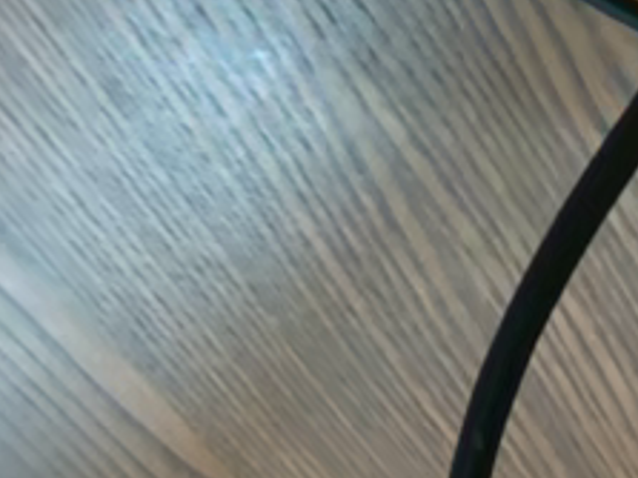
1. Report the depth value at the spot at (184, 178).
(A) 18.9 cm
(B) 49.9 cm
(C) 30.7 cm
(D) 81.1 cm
A
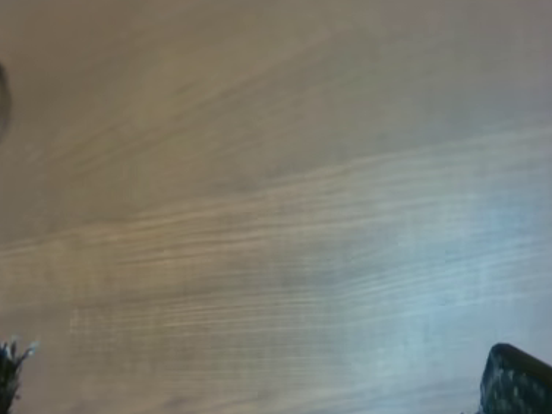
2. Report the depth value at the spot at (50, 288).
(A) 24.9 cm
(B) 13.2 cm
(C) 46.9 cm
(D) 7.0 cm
C
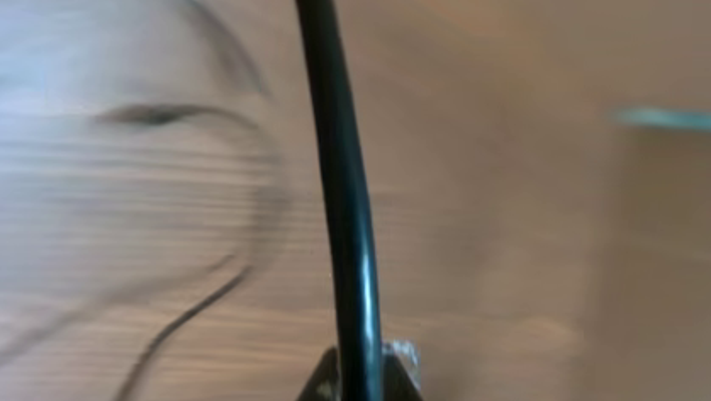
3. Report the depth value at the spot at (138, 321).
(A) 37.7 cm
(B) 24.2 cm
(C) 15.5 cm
A
